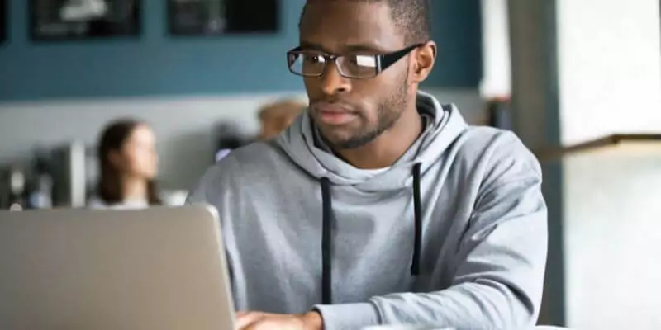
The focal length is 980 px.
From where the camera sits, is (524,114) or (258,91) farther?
(258,91)

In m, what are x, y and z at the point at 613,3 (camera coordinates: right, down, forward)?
(0.71, -0.41, 2.46)

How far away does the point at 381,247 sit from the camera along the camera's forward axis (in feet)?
4.90

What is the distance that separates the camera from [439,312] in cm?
125

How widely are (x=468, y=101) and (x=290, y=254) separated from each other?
3292mm

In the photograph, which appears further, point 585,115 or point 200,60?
point 200,60

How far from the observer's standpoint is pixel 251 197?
1.55 m

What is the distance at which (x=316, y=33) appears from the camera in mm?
1463

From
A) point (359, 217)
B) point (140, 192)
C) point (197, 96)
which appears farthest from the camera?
point (197, 96)

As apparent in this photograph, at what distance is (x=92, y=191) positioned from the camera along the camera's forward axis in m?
4.56

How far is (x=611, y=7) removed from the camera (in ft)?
8.07

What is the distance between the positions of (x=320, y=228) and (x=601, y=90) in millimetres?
1211

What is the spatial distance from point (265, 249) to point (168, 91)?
10.9 ft

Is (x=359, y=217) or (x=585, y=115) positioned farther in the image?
(x=585, y=115)

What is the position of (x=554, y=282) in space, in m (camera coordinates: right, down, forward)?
(0.58, 0.31, 2.53)

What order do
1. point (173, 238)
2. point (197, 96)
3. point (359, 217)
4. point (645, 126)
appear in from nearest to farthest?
point (173, 238) < point (359, 217) < point (645, 126) < point (197, 96)

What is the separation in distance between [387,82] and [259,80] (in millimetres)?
3294

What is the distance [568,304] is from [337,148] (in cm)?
121

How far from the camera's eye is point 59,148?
4.59 meters

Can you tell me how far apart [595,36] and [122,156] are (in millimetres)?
2170

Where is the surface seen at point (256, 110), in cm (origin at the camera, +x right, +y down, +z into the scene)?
(-35, -26, 466)

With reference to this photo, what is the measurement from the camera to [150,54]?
15.5ft

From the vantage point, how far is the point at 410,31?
5.03 ft
